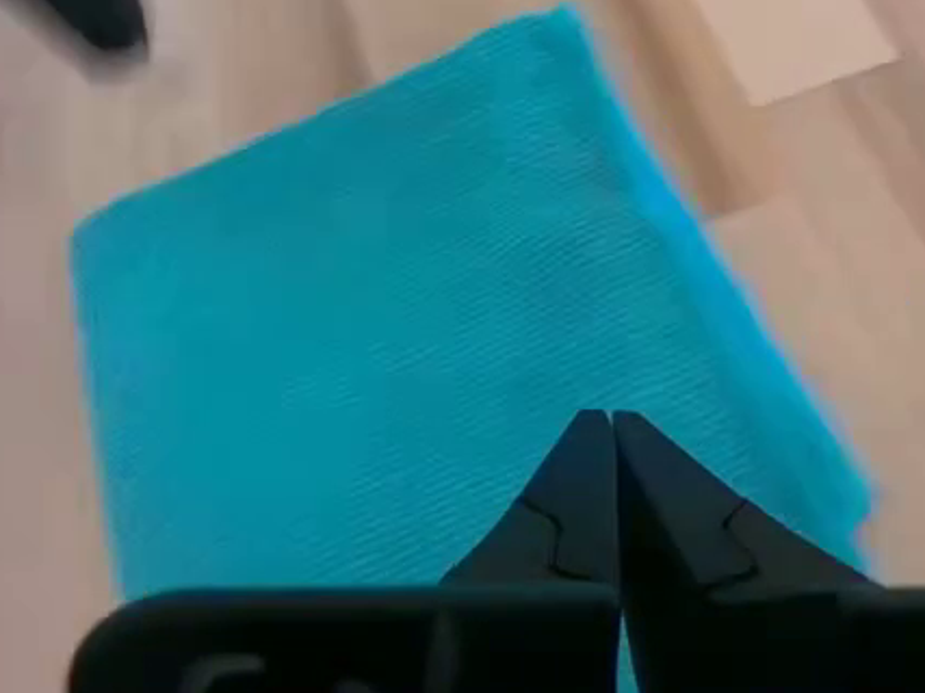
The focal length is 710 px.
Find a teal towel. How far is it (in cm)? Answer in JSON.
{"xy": [425, 278], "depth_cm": 17.5}
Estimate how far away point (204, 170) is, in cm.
19.6
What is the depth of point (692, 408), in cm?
15.5
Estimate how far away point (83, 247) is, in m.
0.19
